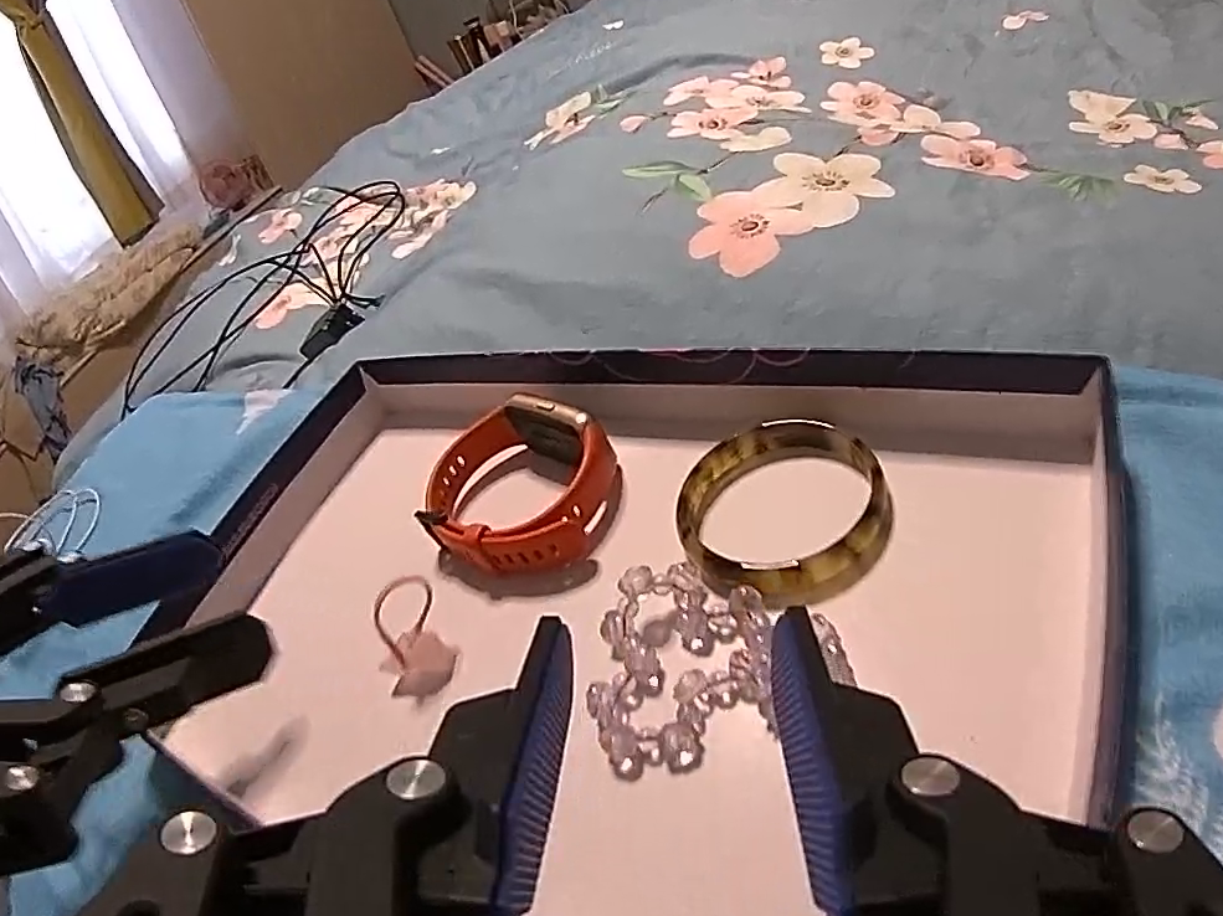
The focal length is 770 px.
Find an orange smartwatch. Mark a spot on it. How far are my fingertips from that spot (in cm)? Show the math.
Where the fingertips would meet: pixel (673, 662), depth ≈ 12.9 cm
Orange smartwatch: pixel (563, 435), depth ≈ 25.5 cm
Forward = object depth - fingertip depth = 25.5 - 12.9 = 12.6 cm
Right of the fingertips ≈ -3.6 cm
Down from the fingertips ≈ -4.2 cm
Distance = √(forward² + right² + down²) = √(12.6² + (-3.6)² + (-4.2)²) = 13.8 cm
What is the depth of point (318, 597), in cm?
26.3
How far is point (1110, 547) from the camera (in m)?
0.159
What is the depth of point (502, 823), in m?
0.071
